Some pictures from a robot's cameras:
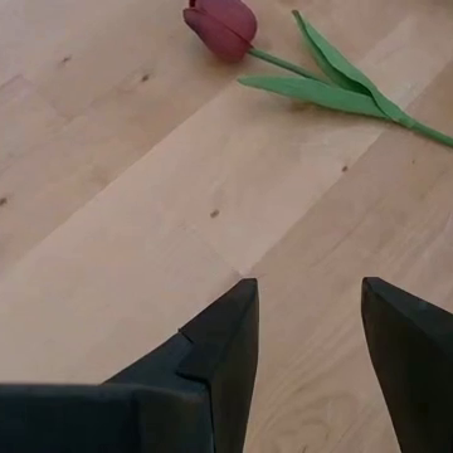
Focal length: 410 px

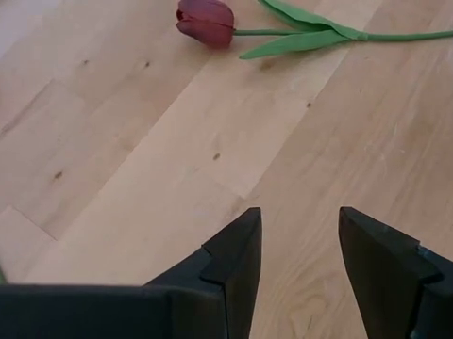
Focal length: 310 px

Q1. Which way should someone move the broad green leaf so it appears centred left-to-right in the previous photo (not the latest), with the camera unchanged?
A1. left

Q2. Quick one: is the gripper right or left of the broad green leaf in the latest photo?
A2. left

